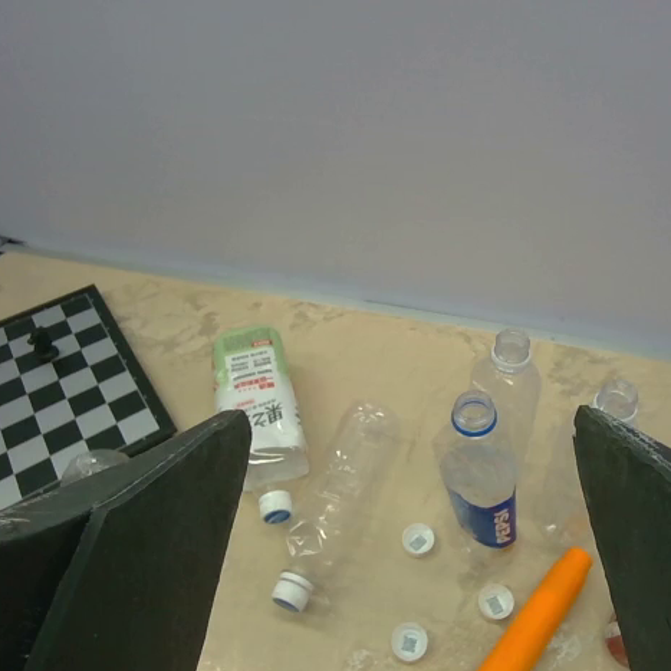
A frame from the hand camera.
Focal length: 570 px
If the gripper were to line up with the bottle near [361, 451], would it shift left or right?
left
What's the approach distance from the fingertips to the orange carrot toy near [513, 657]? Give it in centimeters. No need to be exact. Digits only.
2
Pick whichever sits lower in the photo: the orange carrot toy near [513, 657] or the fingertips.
the orange carrot toy near [513, 657]
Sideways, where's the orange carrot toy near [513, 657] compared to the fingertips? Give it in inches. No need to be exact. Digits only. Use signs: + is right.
+3
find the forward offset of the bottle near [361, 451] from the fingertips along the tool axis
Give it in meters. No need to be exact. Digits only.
0.20
